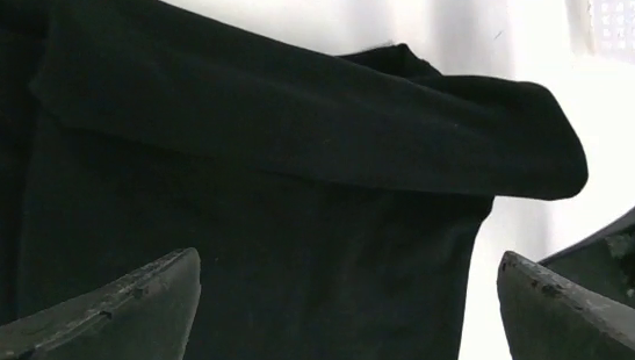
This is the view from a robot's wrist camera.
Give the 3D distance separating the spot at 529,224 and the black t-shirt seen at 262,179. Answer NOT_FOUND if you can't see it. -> 0.272 m
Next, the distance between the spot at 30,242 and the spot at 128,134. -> 0.058 m
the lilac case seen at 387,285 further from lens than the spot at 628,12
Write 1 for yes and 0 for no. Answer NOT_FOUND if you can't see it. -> NOT_FOUND
